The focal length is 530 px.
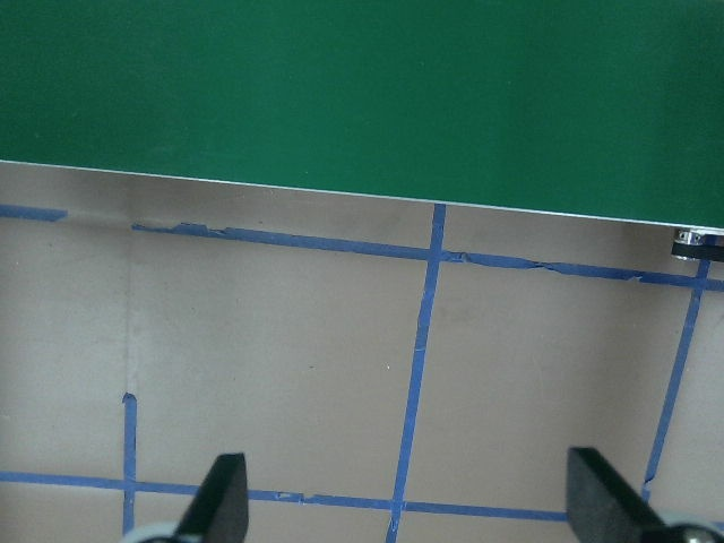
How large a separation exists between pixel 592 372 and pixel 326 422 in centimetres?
24.3

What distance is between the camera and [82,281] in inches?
17.11

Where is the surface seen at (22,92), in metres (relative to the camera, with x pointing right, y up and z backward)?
(-0.220, 0.115, -0.336)

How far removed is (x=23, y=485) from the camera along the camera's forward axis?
47.0 cm

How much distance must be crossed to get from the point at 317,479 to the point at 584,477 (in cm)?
38.9

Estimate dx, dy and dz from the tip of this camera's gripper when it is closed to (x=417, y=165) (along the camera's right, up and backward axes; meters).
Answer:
(0.025, 0.130, -0.199)

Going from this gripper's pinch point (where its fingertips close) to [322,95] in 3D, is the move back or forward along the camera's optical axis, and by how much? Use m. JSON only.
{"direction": "forward", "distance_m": 0.188}

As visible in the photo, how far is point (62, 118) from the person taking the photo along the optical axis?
1.115ft

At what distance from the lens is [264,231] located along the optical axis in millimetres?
433

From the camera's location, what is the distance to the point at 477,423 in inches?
18.87

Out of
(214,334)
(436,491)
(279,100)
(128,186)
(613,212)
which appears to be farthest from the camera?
(436,491)

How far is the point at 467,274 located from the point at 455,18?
0.201 meters

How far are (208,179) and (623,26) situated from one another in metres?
0.294

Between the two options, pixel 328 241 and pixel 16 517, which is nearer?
pixel 328 241

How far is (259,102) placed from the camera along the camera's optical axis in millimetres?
346

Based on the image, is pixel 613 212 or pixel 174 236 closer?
pixel 613 212

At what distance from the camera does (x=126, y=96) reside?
0.340m

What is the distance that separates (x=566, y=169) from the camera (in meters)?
0.365

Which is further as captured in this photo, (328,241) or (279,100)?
(328,241)

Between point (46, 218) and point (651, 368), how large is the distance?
0.534m

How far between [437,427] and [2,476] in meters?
0.393

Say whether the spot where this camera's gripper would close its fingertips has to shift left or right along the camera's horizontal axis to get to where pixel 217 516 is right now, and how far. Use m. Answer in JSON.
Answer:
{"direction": "left", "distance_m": 0.044}

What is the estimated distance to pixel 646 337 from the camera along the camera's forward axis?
469mm

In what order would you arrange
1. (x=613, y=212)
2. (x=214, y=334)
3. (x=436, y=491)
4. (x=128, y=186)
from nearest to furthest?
(x=613, y=212) → (x=128, y=186) → (x=214, y=334) → (x=436, y=491)

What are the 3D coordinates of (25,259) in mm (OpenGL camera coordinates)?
(-277, 10, -429)

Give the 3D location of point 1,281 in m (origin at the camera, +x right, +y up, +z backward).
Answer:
(-0.299, -0.008, -0.431)

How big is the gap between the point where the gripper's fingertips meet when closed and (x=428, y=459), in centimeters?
34.8
